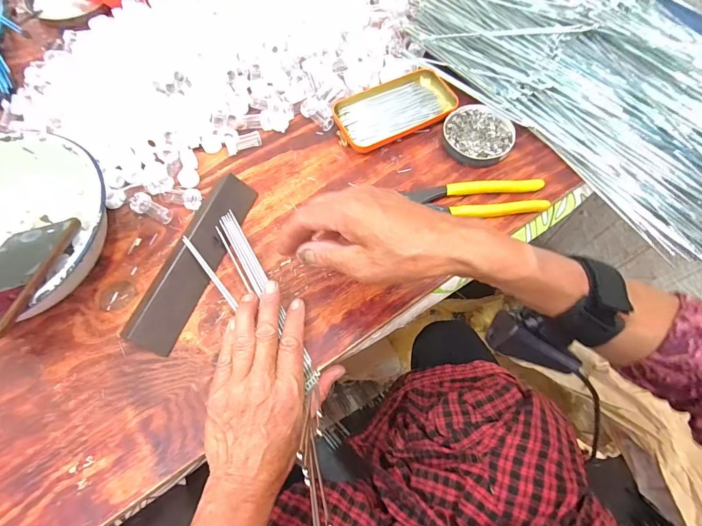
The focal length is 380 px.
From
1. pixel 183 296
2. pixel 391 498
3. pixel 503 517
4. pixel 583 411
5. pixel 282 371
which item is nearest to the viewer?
pixel 282 371

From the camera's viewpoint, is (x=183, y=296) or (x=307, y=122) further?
(x=307, y=122)

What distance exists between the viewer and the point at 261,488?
0.971ft

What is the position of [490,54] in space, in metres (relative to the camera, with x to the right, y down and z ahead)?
(0.174, -0.262, 0.472)

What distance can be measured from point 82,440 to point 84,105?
1.278ft

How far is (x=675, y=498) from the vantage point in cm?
56.6

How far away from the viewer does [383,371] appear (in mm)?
973

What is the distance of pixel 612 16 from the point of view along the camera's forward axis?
0.452 m

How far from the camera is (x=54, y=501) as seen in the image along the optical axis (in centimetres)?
31.1

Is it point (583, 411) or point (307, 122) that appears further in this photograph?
point (583, 411)

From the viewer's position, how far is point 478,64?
0.478m

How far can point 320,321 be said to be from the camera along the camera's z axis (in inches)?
14.48

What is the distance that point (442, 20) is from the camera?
0.497 metres

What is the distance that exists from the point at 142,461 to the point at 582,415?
34.96 inches

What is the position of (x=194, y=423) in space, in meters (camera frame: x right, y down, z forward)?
(-0.138, 0.142, 0.334)

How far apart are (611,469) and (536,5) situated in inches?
41.27

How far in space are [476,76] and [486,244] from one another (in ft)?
1.061

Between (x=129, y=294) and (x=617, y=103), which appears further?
(x=617, y=103)

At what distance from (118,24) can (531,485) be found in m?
0.790

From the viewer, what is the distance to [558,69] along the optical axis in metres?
0.447

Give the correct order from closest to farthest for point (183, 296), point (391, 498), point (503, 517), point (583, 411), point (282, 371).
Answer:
point (282, 371)
point (183, 296)
point (503, 517)
point (391, 498)
point (583, 411)

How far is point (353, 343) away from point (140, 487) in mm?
213

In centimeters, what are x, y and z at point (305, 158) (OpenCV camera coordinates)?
(-5.5, -12.6, 45.3)
